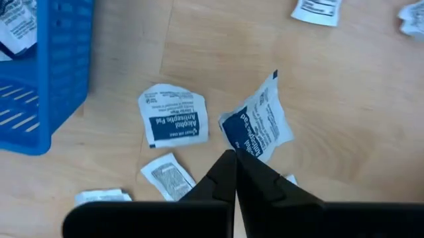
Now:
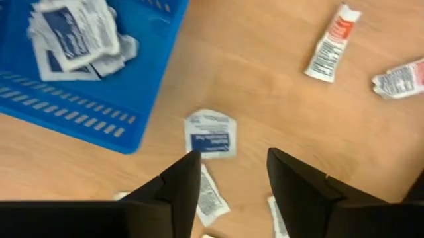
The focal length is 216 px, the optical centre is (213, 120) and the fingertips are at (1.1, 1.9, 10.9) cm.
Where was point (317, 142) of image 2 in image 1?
[319, 114]
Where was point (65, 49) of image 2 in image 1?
out of view
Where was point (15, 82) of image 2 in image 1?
out of view
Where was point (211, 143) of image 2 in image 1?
[176, 126]
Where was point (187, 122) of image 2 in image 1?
[142, 103]
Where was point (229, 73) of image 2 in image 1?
[185, 31]
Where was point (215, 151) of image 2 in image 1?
[182, 136]
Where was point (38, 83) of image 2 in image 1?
out of view
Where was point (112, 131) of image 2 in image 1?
[24, 126]
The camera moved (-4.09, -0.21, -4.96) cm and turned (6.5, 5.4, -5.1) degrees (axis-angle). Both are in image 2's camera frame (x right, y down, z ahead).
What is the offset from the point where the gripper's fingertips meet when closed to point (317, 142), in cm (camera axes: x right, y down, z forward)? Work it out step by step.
In image 1: (319, 114)
Lens distortion: small
Without the rotation = (319, 114) rotated by (-6.5, -5.4, 5.1) degrees = (294, 147)
Parallax in x = 294 − 317 = -23 px
Pixels from centre = 294 − 213 = 81 px
Depth = (focal length × move right − pixels from centre × move ahead) ÷ parallax = (216 × (-4.09) − 81 × (-4.96)) ÷ (-23) = (-883.44 − (-401.76)) ÷ (-23) = -481.68 ÷ (-23) = 20.9 cm
Right of the camera = (x − centre x) × depth ÷ focal length = (317 − 213) × 20.9 ÷ 216 = 10.1 cm
Down from the camera = (y − centre y) × depth ÷ focal length = (142 − 120) × 20.9 ÷ 216 = 2.1 cm
Offset = (right, down, depth) − fingertips = (10.1, 2.1, 20.9) − (1.1, 1.9, 10.9) = (9.0, 0.2, 10.0) cm
Is that point where the fingertips would close? no
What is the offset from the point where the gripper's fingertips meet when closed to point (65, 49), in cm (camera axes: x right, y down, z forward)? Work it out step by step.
In image 1: out of view, so can't triangulate
Depth by eye ≈ 16.2 cm
Right of the camera = (x − centre x) × depth ÷ focal length = (65 − 213) × 16.2 ÷ 216 = -11.1 cm
Down from the camera = (y − centre y) × depth ÷ focal length = (49 − 120) × 16.2 ÷ 216 = -5.3 cm
Offset = (right, down, depth) − fingertips = (-11.1, -5.3, 16.2) − (1.1, 1.9, 10.9) = (-12.2, -7.2, 5.3) cm
Is that point where the fingertips would close? no
